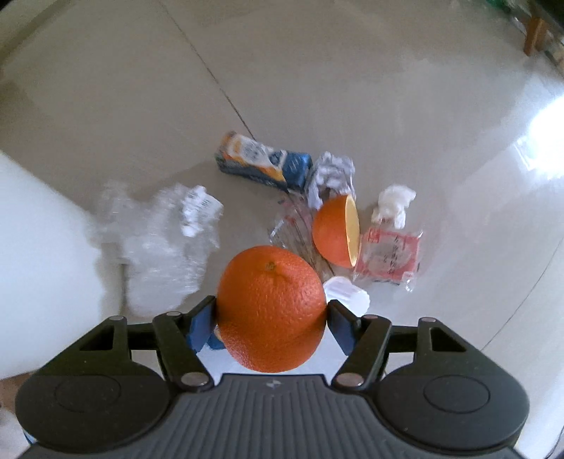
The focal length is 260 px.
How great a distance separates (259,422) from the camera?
0.044 m

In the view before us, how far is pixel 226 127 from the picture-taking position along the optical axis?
0.356m

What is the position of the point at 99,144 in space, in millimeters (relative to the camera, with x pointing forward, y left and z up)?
(362, 304, 176)

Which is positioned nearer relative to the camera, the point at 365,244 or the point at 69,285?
the point at 69,285

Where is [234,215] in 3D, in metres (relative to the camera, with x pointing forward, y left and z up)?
(0.327, 0.048, 0.038)

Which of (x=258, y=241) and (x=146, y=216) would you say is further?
(x=258, y=241)

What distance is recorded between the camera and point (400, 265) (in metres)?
0.296

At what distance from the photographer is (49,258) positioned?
149mm

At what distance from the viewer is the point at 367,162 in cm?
33.7

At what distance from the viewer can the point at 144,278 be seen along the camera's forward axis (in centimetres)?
24.9

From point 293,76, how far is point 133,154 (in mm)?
290

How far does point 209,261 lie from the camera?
0.315 meters

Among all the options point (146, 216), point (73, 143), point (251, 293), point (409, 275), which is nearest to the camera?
point (251, 293)

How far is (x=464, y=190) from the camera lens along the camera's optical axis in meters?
0.325

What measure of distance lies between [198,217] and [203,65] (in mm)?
332

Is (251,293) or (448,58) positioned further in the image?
(448,58)

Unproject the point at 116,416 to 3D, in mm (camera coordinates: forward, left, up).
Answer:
(39, 33, -36)

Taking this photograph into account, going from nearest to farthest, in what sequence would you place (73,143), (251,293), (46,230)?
(251,293) < (46,230) < (73,143)

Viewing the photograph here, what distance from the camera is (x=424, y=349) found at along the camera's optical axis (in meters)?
0.066

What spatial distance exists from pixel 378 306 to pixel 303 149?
0.748 feet

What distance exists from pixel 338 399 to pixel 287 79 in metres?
0.447

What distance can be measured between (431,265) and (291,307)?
0.929 feet

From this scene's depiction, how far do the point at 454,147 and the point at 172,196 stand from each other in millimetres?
430
